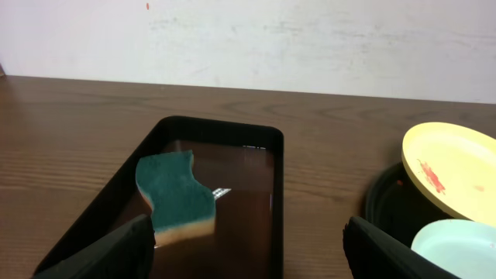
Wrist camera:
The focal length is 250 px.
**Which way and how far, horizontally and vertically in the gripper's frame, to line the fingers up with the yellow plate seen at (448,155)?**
The in-plane displacement from the gripper axis to the yellow plate seen at (448,155) amounts to 29.9cm right and 11.4cm down.

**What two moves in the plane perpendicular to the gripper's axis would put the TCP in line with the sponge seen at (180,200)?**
The in-plane displacement from the gripper axis to the sponge seen at (180,200) amounts to 7.4cm left and 10.2cm down.

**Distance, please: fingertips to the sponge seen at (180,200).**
It measures 18.8cm.

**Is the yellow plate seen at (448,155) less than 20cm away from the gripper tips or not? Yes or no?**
no

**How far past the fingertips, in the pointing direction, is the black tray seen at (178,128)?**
Still 29.0cm.

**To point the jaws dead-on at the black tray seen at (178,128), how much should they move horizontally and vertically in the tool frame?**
Aligning the claw with the black tray seen at (178,128) in the gripper frame takes 11.2cm left and 8.4cm down.

